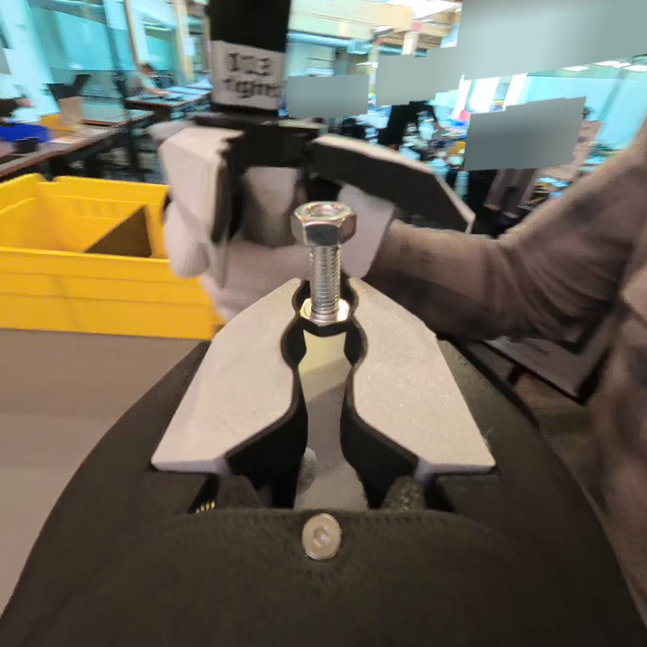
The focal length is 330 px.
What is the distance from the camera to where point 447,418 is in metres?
0.072

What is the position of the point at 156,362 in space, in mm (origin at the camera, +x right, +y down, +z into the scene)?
(-166, 37, 327)

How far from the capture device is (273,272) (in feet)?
0.594

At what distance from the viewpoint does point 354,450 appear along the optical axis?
7.3cm

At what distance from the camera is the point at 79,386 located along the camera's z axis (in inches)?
11.68

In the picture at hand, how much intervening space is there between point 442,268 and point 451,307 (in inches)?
1.70

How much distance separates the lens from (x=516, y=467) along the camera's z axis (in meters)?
0.063

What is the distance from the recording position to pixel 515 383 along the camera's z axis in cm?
74.5

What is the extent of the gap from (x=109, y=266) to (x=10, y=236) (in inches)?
9.18

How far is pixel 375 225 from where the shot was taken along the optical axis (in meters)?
0.145

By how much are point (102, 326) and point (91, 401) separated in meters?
0.090

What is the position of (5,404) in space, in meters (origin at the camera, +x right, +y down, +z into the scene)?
(-0.265, 0.066, 0.275)

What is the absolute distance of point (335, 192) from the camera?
161 millimetres

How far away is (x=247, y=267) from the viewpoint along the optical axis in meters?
0.180

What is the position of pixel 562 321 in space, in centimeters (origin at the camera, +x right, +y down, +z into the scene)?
(24.5, -0.4, 33.4)

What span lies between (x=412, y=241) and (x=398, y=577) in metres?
0.292

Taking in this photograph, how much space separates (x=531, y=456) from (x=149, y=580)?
0.223 feet

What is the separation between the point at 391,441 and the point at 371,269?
0.248m
